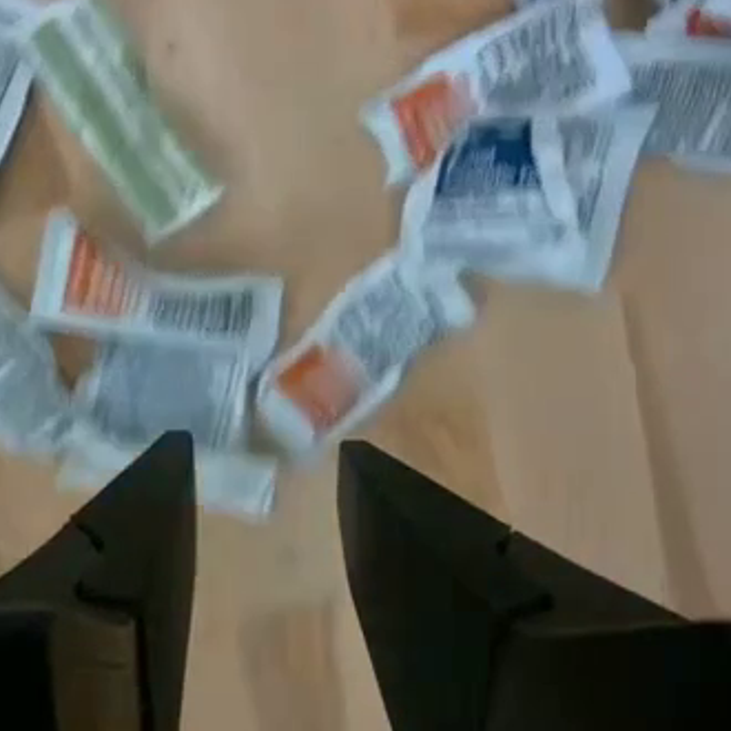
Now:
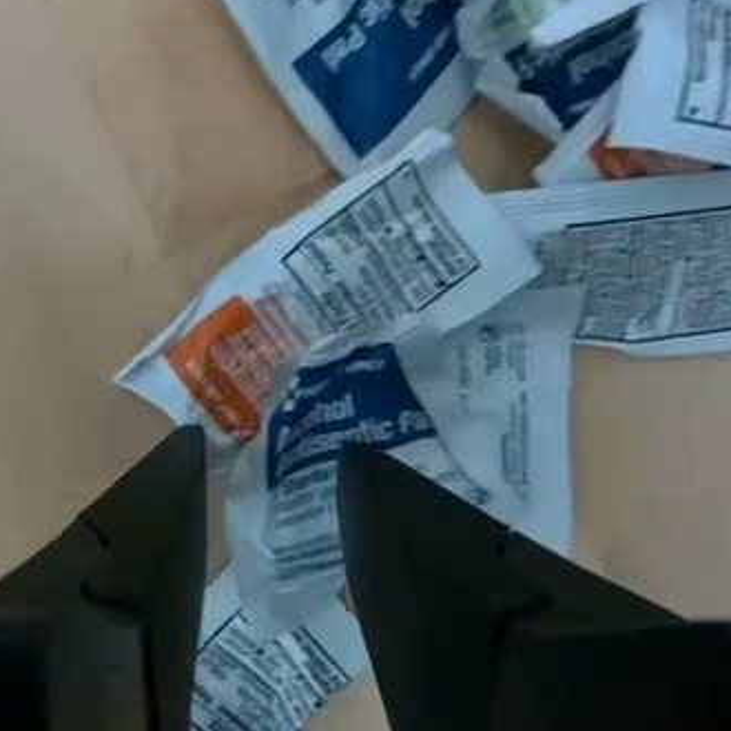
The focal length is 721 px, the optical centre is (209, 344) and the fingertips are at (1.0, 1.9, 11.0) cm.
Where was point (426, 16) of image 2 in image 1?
out of view
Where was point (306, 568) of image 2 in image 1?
[441, 256]
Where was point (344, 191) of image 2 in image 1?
[522, 15]
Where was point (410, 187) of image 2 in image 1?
[567, 20]
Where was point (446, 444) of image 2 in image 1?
[544, 192]
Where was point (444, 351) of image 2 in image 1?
[558, 134]
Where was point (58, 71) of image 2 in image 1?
out of view
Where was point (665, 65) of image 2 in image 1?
out of view
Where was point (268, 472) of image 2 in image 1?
[436, 186]
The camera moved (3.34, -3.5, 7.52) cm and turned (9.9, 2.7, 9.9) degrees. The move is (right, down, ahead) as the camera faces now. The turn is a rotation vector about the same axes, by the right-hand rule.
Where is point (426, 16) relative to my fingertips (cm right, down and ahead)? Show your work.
Same point in image 1: out of view, so can't triangulate
Depth by eye ≈ 10.7 cm
Right of the camera = (x - centre x) · depth / focal length = (426 - 209) · 10.7 / 721 = 3.2 cm
Down from the camera = (y - centre y) · depth / focal length = (16 - 344) · 10.7 / 721 = -4.9 cm
From the fingertips = (right, down, depth) - fingertips = (3.2, -4.9, 10.7) - (1.0, 1.9, 11.0) = (2.2, -6.8, -0.3) cm
Between the fingers? no
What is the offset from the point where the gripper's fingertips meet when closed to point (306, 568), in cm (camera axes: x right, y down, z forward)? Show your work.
Same point in image 1: (441, 256)
Lens distortion: small
Corrected for the turn = (441, 256) rotated by (-9.9, -2.7, -9.9) degrees = (394, 346)
Disparity in y = 346 - 568 = -222 px
Pixels from centre = 346 - 344 = 2 px
Depth = (focal length · move down - pixels from centre · move ahead) / disparity = (721 · (-3.5) - 2 · 7.52) / (-222) = (-2523.5 - 15.04) / (-222) = -2538.54 / (-222) = 11.4 cm
Right of the camera = (x - centre x) · depth / focal length = (306 - 209) · 11.4 / 721 = 1.5 cm
Down from the camera = (y - centre y) · depth / focal length = (568 - 344) · 11.4 / 721 = 3.5 cm
From the fingertips = (right, down, depth) - fingertips = (1.5, 3.5, 11.4) - (1.0, 1.9, 11.0) = (0.5, 1.6, 0.4) cm
Between the fingers? maybe
